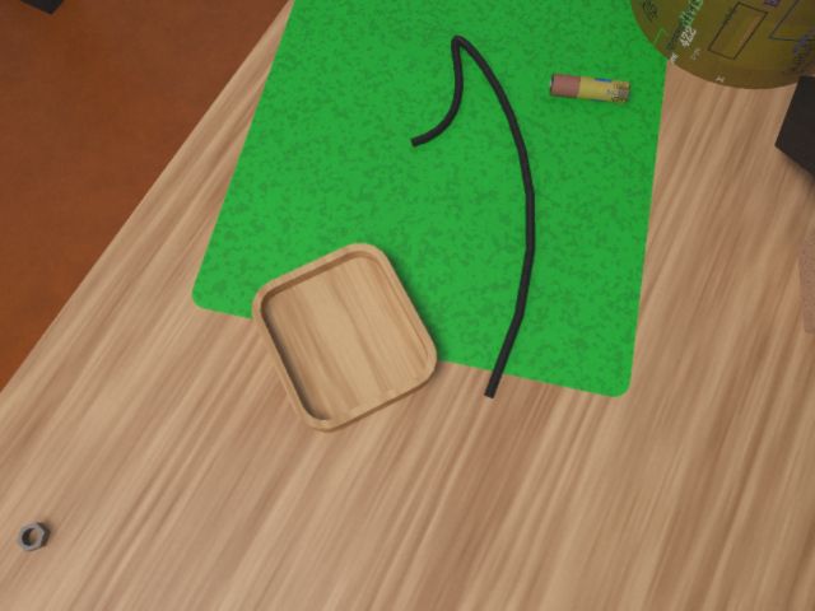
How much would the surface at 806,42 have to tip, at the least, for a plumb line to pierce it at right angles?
87°
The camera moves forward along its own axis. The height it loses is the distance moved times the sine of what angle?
71°
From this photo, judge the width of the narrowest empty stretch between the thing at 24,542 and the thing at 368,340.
14.4 cm
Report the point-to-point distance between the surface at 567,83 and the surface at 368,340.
21.4 cm
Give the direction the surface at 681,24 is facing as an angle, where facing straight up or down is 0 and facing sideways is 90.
86°
